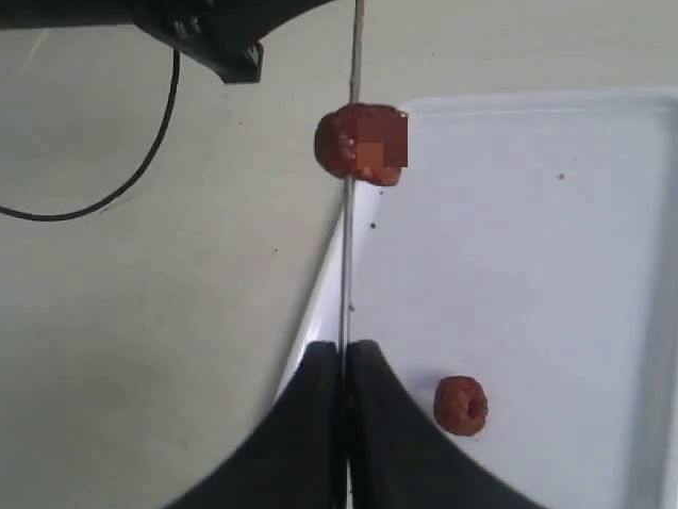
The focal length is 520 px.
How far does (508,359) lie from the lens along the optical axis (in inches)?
10.34

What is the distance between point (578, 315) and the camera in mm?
256

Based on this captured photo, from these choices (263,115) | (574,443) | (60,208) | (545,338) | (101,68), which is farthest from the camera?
(101,68)

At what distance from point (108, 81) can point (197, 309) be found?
0.337m

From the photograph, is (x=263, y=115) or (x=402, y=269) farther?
(x=263, y=115)

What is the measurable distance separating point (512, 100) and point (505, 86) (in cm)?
2.0

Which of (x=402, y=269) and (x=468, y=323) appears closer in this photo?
(x=468, y=323)

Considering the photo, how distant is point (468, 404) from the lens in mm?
246

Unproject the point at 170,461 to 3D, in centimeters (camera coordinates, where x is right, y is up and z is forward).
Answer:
(-10.5, -12.8, 33.4)

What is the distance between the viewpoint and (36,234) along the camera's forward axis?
511 mm

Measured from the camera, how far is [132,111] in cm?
52.4

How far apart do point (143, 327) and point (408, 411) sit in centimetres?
34.6

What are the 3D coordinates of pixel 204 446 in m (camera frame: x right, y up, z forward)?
(-0.082, -0.117, 0.327)

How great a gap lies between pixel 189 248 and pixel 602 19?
0.321 metres

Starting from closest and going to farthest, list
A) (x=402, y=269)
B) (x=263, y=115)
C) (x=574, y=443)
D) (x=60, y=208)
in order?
(x=574, y=443)
(x=402, y=269)
(x=263, y=115)
(x=60, y=208)

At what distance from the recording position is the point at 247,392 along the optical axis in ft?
1.077

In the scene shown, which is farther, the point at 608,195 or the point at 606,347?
the point at 608,195

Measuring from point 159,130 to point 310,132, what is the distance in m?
0.176

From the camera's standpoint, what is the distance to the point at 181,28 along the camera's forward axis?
19.6 cm

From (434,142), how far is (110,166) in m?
0.327

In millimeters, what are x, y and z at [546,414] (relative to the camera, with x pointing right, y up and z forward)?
(95, -73, 245)

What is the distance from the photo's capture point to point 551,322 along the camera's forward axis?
26.0 centimetres

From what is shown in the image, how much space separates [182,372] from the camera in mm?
359
